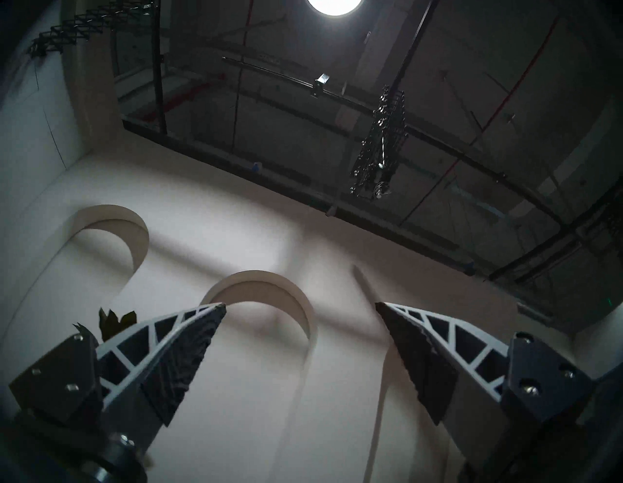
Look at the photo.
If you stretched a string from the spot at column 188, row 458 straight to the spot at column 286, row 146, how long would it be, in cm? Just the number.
351.0
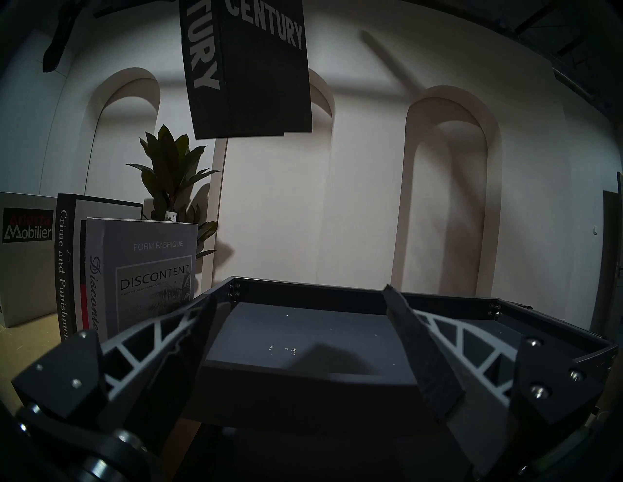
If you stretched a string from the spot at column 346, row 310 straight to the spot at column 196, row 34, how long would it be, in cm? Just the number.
52.0
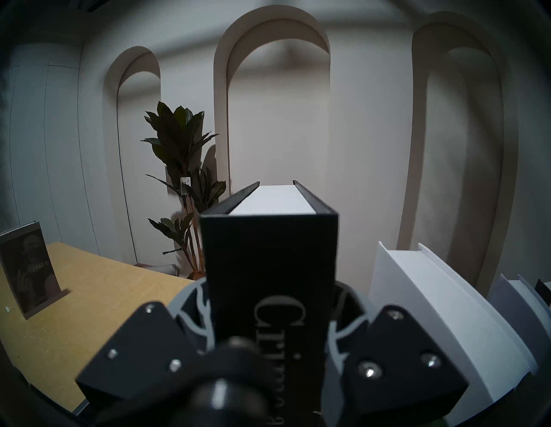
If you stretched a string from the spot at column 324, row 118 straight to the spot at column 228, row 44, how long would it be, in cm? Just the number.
90.0
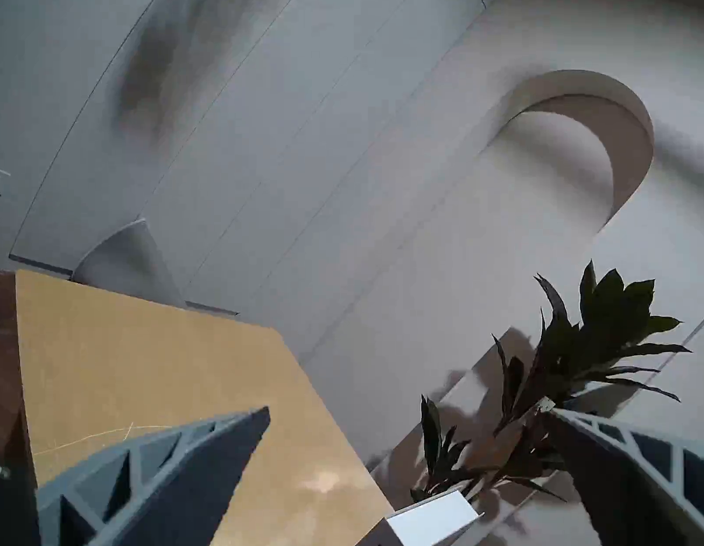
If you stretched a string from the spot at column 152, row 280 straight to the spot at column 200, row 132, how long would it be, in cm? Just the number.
63.3
